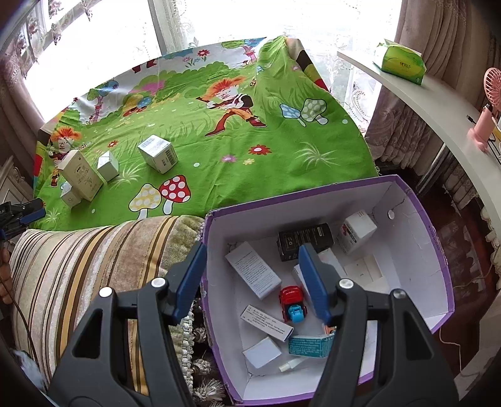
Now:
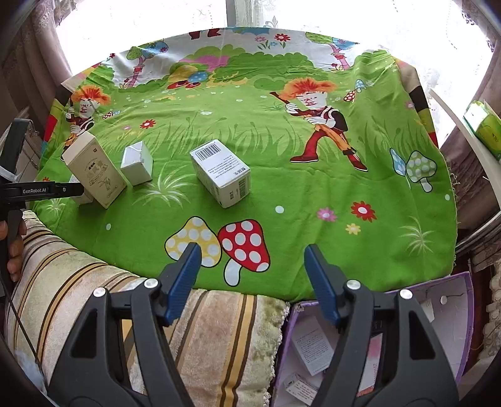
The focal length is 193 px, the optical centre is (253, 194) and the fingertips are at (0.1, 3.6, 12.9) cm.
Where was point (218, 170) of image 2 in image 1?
[153, 149]
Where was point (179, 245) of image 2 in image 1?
[137, 202]
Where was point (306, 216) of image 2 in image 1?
[214, 163]
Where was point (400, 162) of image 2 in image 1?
[293, 111]
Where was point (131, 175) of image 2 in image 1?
[105, 173]
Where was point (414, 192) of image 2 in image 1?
[309, 127]
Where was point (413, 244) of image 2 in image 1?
[308, 160]
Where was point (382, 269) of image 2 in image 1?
[279, 181]
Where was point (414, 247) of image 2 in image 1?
[309, 162]
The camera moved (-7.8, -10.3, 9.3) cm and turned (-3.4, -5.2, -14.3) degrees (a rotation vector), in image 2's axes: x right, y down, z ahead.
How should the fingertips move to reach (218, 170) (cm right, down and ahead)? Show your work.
Match in image 1: (153, 149)
Lens distortion: too large to triangulate
Estimated depth ≈ 19.9 cm
Right of the camera ≈ -3.7 cm
Down from the camera ≈ -2.6 cm
Offset = (right, down, depth) − fingertips = (-3.7, -2.6, 19.9) − (0.1, 3.6, 12.9) = (-3.8, -6.2, 7.0) cm
Would closing now pinch that exact spot? no
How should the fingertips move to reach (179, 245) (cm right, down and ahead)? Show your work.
Match in image 1: (137, 202)
Lens distortion: too large to triangulate
Estimated depth ≈ 19.4 cm
Right of the camera ≈ -8.1 cm
Down from the camera ≈ 5.6 cm
Offset = (right, down, depth) − fingertips = (-8.1, 5.6, 19.4) − (0.1, 3.6, 12.9) = (-8.2, 2.0, 6.5) cm
Would closing now pinch that exact spot? no
